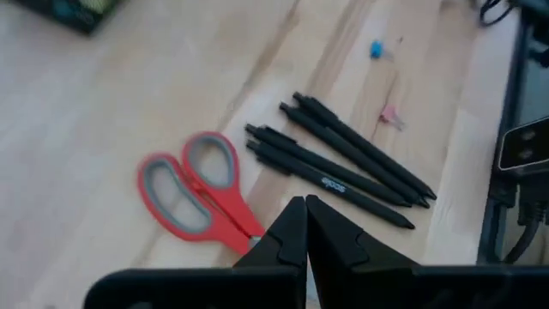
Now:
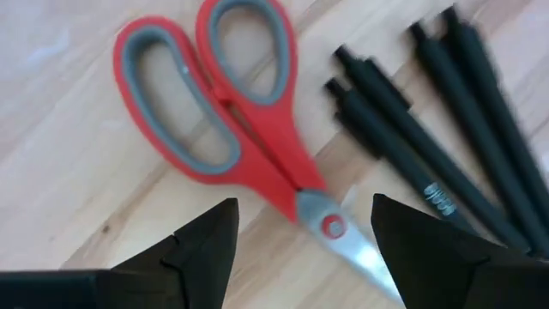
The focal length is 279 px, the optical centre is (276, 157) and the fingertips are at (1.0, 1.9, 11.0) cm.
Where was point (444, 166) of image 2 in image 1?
[330, 167]
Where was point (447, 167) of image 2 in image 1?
[332, 167]
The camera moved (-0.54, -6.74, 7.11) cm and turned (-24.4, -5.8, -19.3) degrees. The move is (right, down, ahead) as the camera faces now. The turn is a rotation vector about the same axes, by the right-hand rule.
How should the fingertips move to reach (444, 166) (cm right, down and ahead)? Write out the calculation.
Same point in image 1: (330, 167)
Lens distortion: small
Corrected for the turn = (330, 167) rotated by (24.4, 5.8, 19.3) degrees = (379, 68)
Parallax in y = 68 − 166 = -98 px
Pixels from centre = 68 − 157 = -89 px
Depth = (focal length × move down − pixels from centre × move ahead) / parallax = (279 × (-6.74) − (-89) × 7.11) / (-98) = (-1880.46 − (-632.79)) / (-98) = -1247.67 / (-98) = 12.7 cm
Right of the camera = (x − centre x) × depth / focal length = (444 − 276) × 12.7 / 279 = 7.6 cm
Down from the camera = (y − centre y) × depth / focal length = (166 − 157) × 12.7 / 279 = 0.4 cm
From the fingertips = (right, down, depth) − fingertips = (7.6, 0.4, 12.7) − (1.0, 1.9, 11.0) = (6.6, -1.5, 1.7) cm
Between the fingers? no
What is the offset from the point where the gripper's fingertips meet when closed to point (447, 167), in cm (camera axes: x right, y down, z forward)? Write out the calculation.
Same point in image 1: (332, 167)
Lens distortion: small
Corrected for the turn = (332, 167) rotated by (24.4, 5.8, 19.3) degrees = (381, 69)
Parallax in y = 69 − 167 = -98 px
Pixels from centre = 69 − 157 = -88 px
Depth = (focal length × move down − pixels from centre × move ahead) / parallax = (279 × (-6.74) − (-88) × 7.11) / (-98) = (-1880.46 − (-625.68)) / (-98) = -1254.78 / (-98) = 12.8 cm
Right of the camera = (x − centre x) × depth / focal length = (447 − 276) × 12.8 / 279 = 7.8 cm
Down from the camera = (y − centre y) × depth / focal length = (167 − 157) × 12.8 / 279 = 0.5 cm
From the fingertips = (right, down, depth) − fingertips = (7.8, 0.5, 12.8) − (1.0, 1.9, 11.0) = (6.8, -1.4, 1.8) cm
Between the fingers? no
